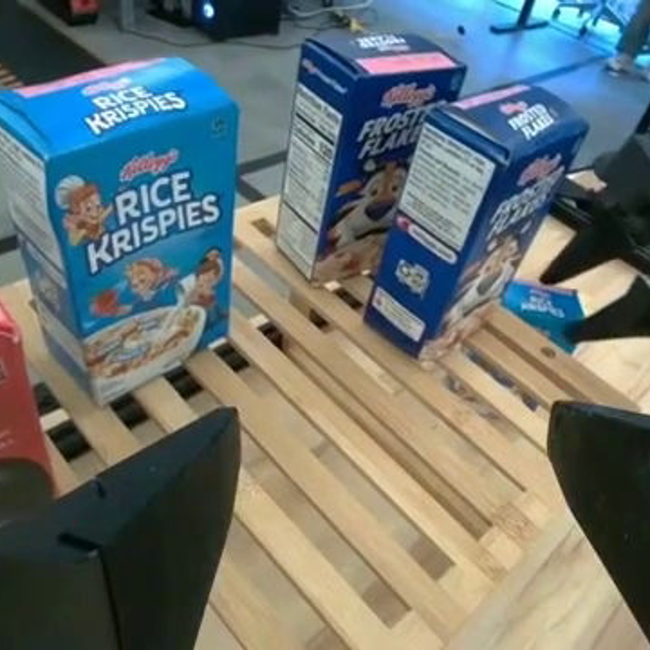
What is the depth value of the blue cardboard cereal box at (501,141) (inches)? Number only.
8.7
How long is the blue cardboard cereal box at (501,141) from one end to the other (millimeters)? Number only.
134
